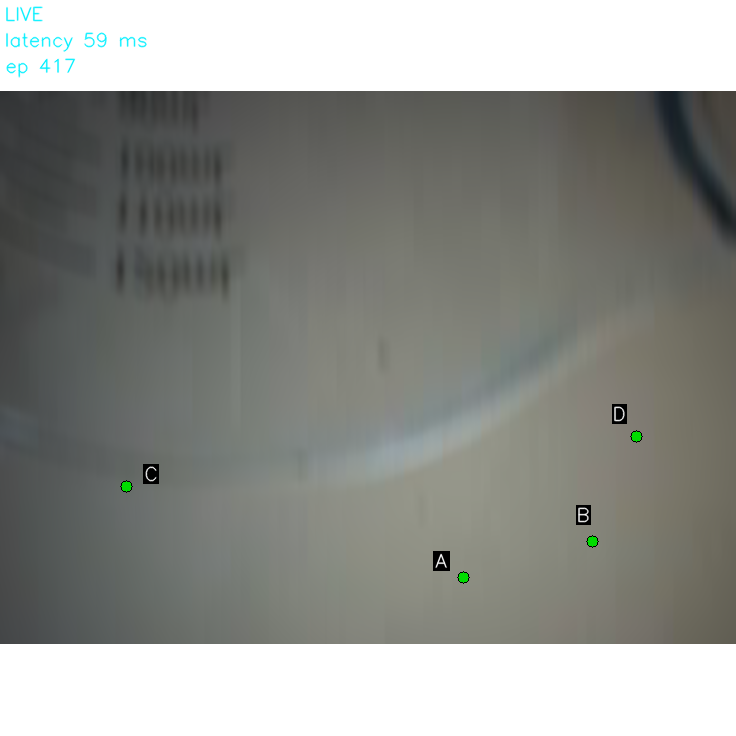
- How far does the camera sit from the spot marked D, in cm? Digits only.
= 82
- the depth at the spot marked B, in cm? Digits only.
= 82
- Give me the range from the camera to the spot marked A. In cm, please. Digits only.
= 83
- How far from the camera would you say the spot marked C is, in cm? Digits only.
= 87
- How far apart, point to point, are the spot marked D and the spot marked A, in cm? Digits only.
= 12
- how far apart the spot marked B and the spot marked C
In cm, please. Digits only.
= 27
